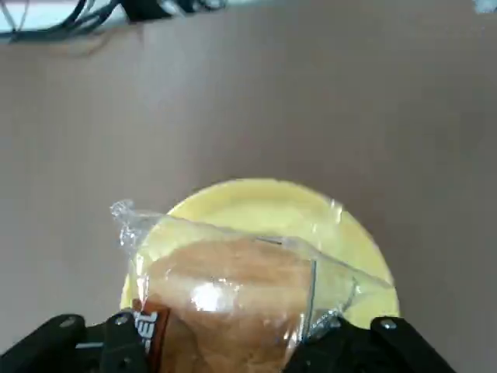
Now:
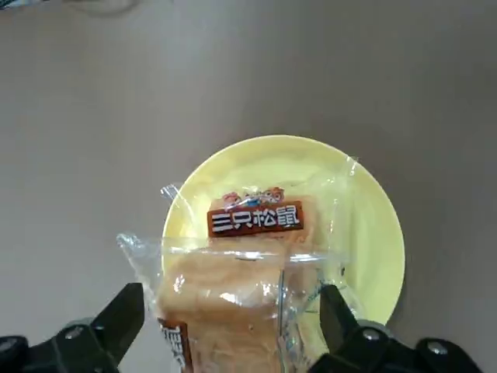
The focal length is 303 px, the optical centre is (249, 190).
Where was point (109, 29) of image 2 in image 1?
[81, 67]
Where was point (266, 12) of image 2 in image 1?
[244, 52]
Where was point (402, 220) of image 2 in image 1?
[395, 272]
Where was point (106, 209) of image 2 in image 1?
[65, 259]
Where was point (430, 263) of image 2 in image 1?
[429, 321]
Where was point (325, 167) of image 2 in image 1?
[308, 213]
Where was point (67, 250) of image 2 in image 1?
[17, 308]
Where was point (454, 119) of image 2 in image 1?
[444, 161]
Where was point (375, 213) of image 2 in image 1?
[364, 265]
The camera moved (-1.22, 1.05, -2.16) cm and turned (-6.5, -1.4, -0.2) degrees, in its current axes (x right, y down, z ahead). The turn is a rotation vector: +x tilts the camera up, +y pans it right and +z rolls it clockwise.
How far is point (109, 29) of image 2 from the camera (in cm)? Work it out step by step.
Match in image 1: (81, 67)
Lens distortion: small
Corrected for the turn = (81, 67) rotated by (6.5, 1.4, 0.2) degrees = (82, 26)
Disparity in x = 82 - 109 = -27 px
Pixels from centre = 82 - 249 = -167 px
Depth = (focal length × move right - pixels from centre × move ahead) / disparity = (303 × (-1.22) - (-167) × (-2.16)) / (-27) = (-369.66 - 360.72) / (-27) = -730.38 / (-27) = 27.1 cm
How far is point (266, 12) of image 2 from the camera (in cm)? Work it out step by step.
Match in image 1: (244, 52)
Lens distortion: small
Corrected for the turn = (244, 52) rotated by (6.5, 1.4, 0.2) degrees = (252, 8)
Disparity in x = 252 - 266 = -14 px
Pixels from centre = 252 - 249 = 3 px
Depth = (focal length × move right - pixels from centre × move ahead) / disparity = (303 × (-1.22) - 3 × (-2.16)) / (-14) = (-369.66 - (-6.48)) / (-14) = -363.18 / (-14) = 25.9 cm
